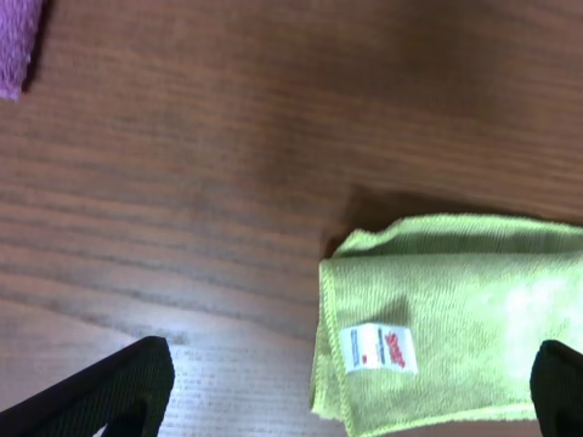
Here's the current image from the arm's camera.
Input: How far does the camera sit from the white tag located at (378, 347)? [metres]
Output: Close to 0.187 metres.
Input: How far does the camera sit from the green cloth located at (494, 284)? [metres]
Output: Close to 0.201 metres.
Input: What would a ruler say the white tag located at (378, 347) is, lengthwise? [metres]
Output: around 0.034 metres
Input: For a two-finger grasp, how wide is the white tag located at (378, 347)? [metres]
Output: Something like 0.021 metres.
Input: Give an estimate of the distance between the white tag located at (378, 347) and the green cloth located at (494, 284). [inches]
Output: Estimated: 2.7 inches.
